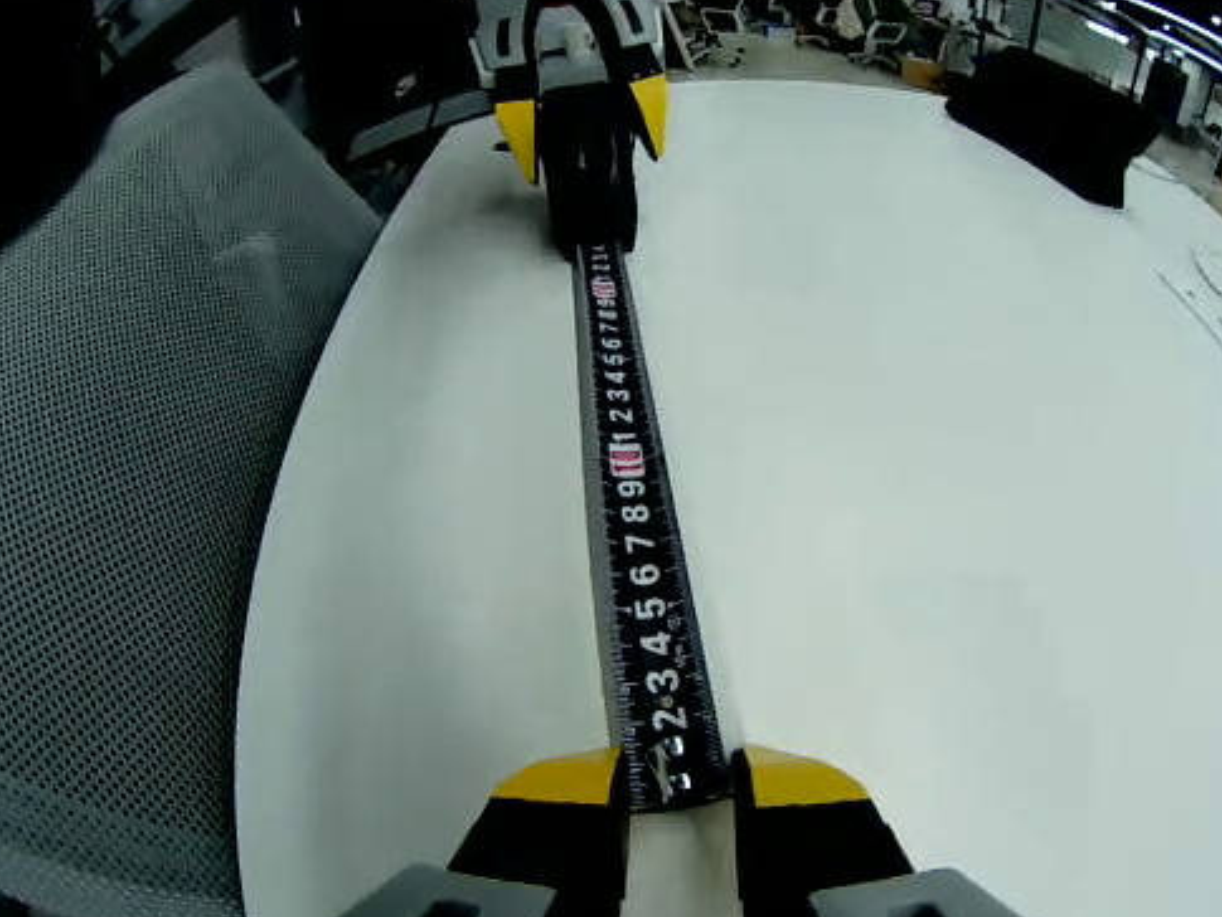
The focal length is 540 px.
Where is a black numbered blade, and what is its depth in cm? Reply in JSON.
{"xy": [663, 714], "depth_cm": 12.0}
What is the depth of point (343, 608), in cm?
15.6
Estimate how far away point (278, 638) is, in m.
0.150
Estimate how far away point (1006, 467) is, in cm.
17.1
